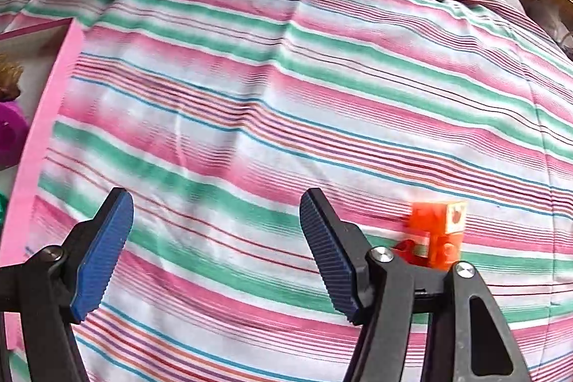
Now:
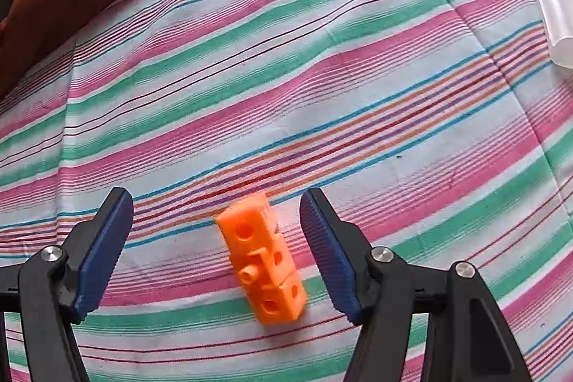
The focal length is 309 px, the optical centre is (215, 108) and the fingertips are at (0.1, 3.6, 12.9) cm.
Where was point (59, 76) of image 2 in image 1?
out of view
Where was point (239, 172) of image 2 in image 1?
[423, 158]
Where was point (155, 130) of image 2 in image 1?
[370, 95]
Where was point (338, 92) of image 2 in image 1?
[484, 152]
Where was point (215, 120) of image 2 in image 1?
[415, 117]
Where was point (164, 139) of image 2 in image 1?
[376, 105]
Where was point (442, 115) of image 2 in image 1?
[521, 201]
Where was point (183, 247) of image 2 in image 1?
[371, 187]
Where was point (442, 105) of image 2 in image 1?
[523, 197]
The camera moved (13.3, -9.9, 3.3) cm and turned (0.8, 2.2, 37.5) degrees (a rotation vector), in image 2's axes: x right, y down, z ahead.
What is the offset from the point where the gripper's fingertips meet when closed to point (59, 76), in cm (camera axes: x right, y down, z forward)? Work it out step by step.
Match in image 1: out of view, so can't triangulate
Depth ≈ 29.5 cm
Right of the camera ≈ -16.5 cm
Down from the camera ≈ -3.5 cm
From the fingertips = (right, down, depth) − fingertips = (-16.5, -3.5, 29.5) − (0.1, 3.6, 12.9) = (-16.6, -7.1, 16.6) cm
Between the fingers? no
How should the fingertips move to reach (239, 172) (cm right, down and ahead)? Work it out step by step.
Match in image 1: (423, 158)
Lens distortion: too large to triangulate
Depth ≈ 17.3 cm
Right of the camera = (x − centre x) × depth / focal length = (239 − 215) × 17.3 / 309 = 1.3 cm
Down from the camera = (y − centre y) × depth / focal length = (172 − 108) × 17.3 / 309 = 3.6 cm
From the fingertips = (right, down, depth) − fingertips = (1.3, 3.6, 17.3) − (0.1, 3.6, 12.9) = (1.2, 0.0, 4.4) cm
Between the fingers? no
